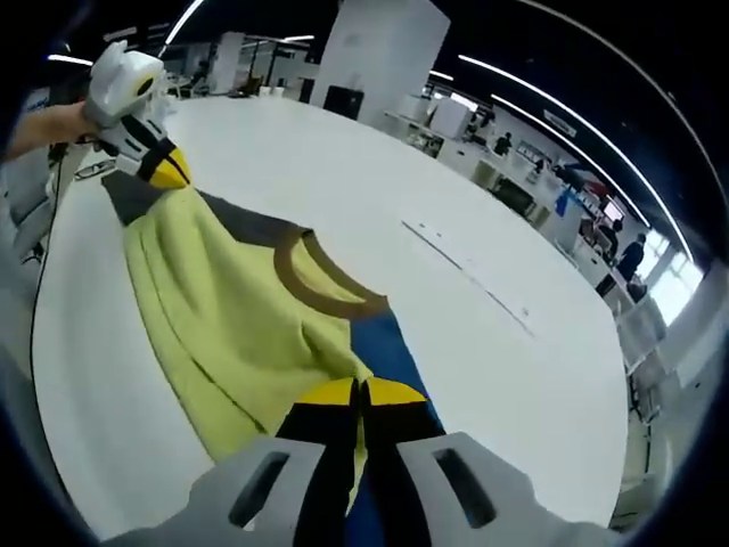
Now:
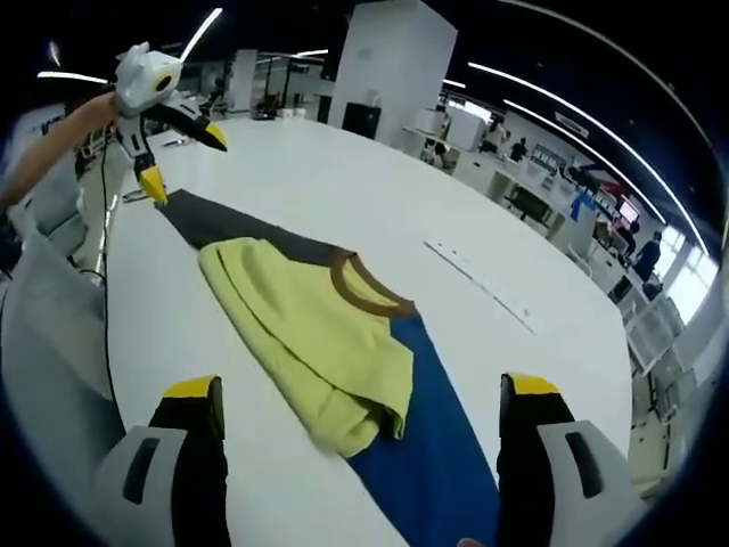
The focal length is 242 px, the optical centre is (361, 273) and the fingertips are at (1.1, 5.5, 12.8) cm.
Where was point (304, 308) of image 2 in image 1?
[232, 303]
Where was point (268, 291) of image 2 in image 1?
[185, 279]
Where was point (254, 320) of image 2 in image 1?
[163, 318]
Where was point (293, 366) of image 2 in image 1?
[203, 389]
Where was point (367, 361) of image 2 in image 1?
[307, 386]
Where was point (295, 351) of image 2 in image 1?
[207, 368]
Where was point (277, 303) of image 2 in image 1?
[193, 296]
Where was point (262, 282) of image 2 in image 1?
[180, 266]
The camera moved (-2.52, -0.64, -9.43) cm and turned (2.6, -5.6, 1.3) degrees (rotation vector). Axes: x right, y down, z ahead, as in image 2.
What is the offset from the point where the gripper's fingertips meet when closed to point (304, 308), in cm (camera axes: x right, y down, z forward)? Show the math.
In image 1: (232, 303)
Lens distortion: too large to triangulate
Depth by eye ≈ 29.4 cm
Right of the camera ≈ -7.1 cm
Down from the camera ≈ 4.4 cm
Offset = (right, down, depth) - fingertips = (-7.1, 4.4, 29.4) - (1.1, 5.5, 12.8) = (-8.2, -1.1, 16.6) cm
Between the fingers? no
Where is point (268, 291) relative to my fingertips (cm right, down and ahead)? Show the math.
In image 1: (185, 279)
Lens distortion: too large to triangulate
Depth by eye ≈ 28.6 cm
Right of the camera ≈ -11.6 cm
Down from the camera ≈ 2.2 cm
Offset = (right, down, depth) - fingertips = (-11.6, 2.2, 28.6) - (1.1, 5.5, 12.8) = (-12.7, -3.3, 15.8) cm
Between the fingers? no
